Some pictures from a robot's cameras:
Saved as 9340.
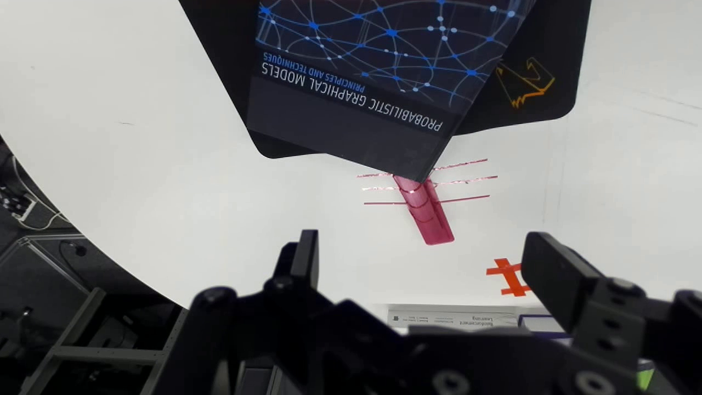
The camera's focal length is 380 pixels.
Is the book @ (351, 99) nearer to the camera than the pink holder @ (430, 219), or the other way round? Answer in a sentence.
The closer one is the book.
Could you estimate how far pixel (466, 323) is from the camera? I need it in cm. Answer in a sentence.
The depth is 70.2 cm.
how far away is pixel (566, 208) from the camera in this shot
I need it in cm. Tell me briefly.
Around 49.6 cm.
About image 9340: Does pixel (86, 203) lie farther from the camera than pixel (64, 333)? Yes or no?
No.
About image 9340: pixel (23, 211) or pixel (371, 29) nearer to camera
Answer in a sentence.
Pixel (371, 29) is in front.
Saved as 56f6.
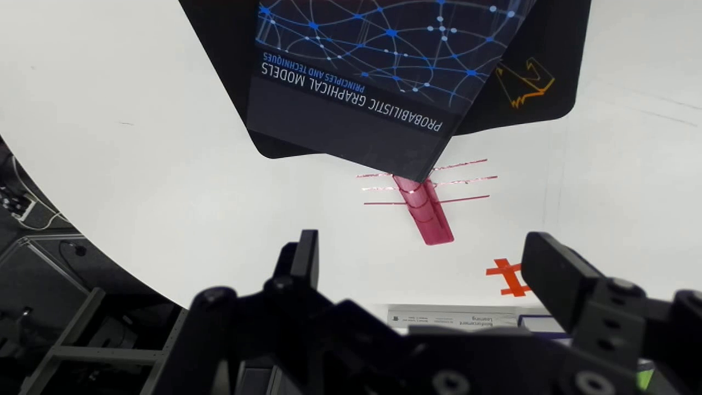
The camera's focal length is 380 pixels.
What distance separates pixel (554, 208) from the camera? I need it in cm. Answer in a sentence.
The camera is 50.0 cm from pixel (554, 208).
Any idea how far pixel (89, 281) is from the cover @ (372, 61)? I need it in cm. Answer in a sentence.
They're about 278.7 cm apart.
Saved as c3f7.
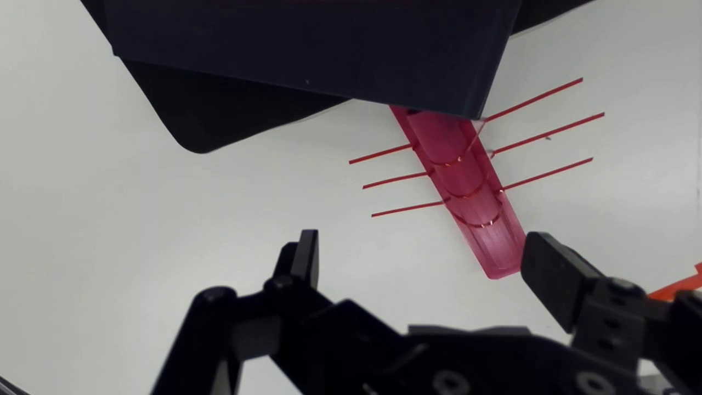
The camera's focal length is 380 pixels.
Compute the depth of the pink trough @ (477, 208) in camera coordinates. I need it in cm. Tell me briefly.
Maybe 27.7 cm.
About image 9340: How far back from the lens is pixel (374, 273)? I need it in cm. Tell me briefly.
Roughly 66.8 cm.
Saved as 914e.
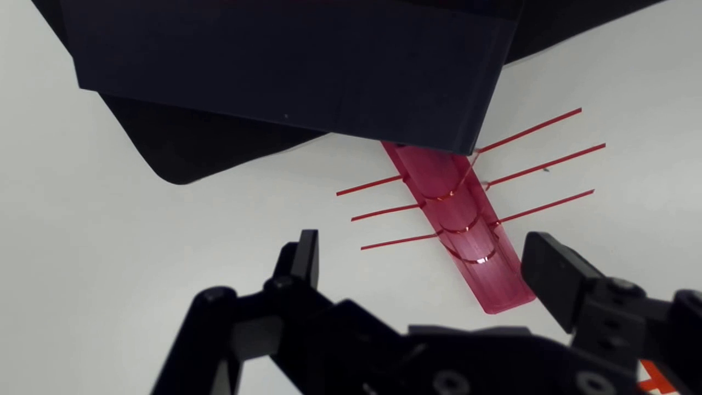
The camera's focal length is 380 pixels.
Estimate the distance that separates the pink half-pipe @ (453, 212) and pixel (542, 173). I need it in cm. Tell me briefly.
Somewhere around 7.0 cm.
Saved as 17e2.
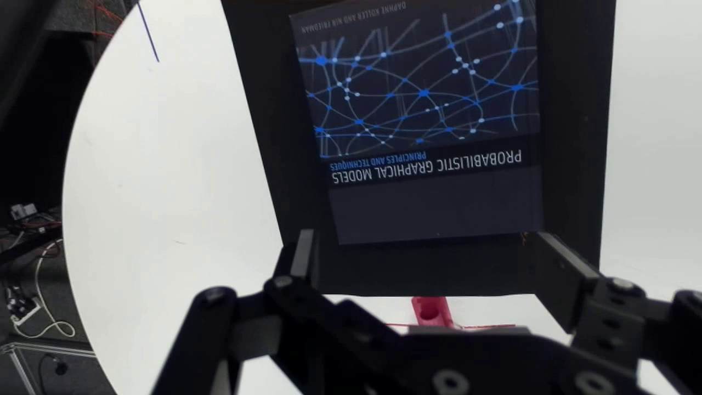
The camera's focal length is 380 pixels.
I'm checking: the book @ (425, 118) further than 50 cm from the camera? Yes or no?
No.
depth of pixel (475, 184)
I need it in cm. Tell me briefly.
About 36.1 cm.
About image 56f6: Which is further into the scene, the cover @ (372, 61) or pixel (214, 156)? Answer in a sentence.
The farther one is pixel (214, 156).
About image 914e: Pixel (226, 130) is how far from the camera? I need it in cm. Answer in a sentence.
The camera is 25.5 cm from pixel (226, 130).
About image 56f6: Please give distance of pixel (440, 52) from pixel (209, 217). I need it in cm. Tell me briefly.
Estimated: 45.3 cm.
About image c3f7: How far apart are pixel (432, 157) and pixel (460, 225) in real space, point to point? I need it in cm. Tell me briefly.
Roughly 7.1 cm in a straight line.
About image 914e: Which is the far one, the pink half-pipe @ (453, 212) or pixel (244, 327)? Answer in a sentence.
The pink half-pipe @ (453, 212) is further.
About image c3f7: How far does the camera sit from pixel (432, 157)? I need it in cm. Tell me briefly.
Looks like 26.3 cm.
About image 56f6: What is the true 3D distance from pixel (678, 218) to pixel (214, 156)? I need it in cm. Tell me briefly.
About 61.3 cm apart.
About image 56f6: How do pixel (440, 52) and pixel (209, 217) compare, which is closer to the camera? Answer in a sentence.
Pixel (440, 52) is nearer the lens.
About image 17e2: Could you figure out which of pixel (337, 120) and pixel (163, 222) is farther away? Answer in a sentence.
Pixel (163, 222) is further away.
